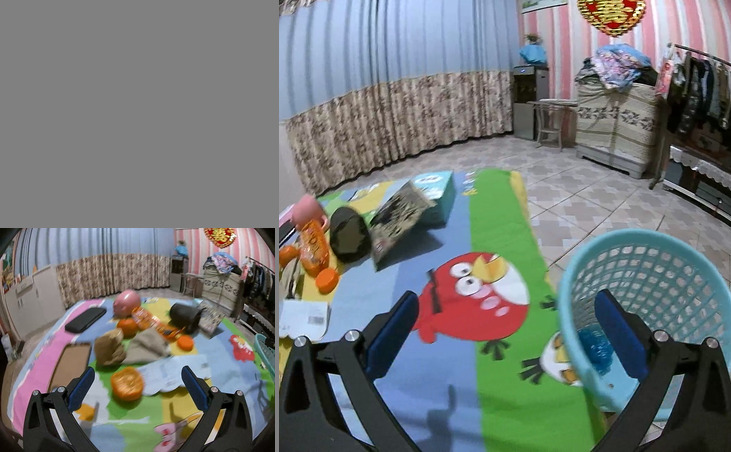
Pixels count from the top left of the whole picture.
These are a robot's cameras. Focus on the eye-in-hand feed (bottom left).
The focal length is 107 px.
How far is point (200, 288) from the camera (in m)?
2.026
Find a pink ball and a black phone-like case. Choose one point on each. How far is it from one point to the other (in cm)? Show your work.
Pink ball: pixel (126, 303), depth ≈ 29.4 cm
Black phone-like case: pixel (86, 319), depth ≈ 29.9 cm
Gap in the image plane ≈ 13.5 cm
Depth gap = 29.9 − 29.4 = 0.5 cm
Straight-line distance = √(gap in the image plane² + depth gap²) = √(13.5² + 0.5²) = 13.5 cm
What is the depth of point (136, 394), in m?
0.119
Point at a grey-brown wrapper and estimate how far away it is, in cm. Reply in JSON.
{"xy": [146, 346], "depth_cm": 19.8}
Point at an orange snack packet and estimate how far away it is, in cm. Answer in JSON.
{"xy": [151, 321], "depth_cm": 27.5}
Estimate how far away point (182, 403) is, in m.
0.124
